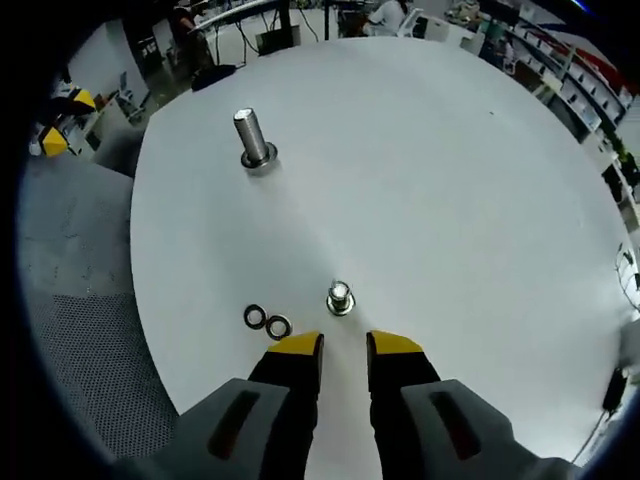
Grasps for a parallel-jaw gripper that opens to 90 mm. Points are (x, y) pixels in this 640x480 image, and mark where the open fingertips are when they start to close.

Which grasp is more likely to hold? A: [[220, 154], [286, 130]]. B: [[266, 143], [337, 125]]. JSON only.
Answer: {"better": "A", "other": "finger_hits_object"}

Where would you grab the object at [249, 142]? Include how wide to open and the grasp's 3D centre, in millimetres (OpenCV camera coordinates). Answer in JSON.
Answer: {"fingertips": [[236, 147], [269, 132]], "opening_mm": 33, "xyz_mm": [-74, -90, 164]}

